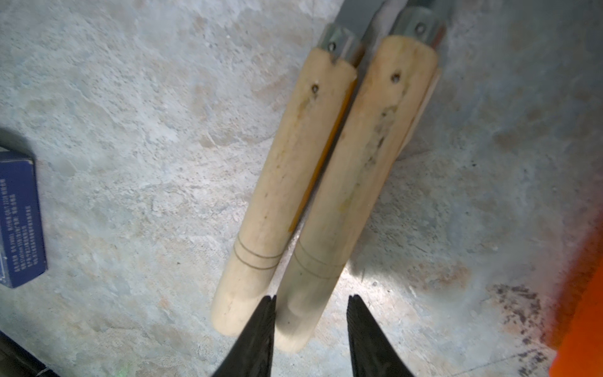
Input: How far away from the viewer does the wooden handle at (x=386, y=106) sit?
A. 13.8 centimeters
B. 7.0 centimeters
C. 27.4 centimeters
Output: B
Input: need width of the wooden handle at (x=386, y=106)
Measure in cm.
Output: 2.1 centimeters
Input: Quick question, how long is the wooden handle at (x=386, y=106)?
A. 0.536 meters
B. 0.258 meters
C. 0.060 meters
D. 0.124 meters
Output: D
